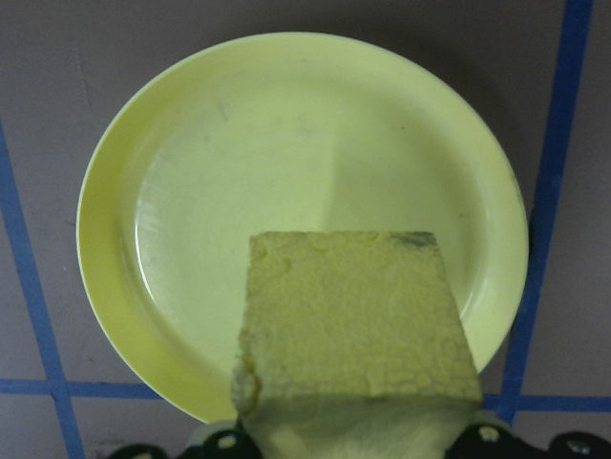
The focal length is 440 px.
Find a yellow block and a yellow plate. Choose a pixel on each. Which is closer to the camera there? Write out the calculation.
Yellow block: at (355, 326), depth ≈ 11.5 cm
Yellow plate: at (190, 190), depth ≈ 19.1 cm
Comparison: 11.5 < 19.1
Closer to the camera: yellow block
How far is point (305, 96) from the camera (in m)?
0.17
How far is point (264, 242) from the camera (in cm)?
12.8
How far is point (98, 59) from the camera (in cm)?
17.5
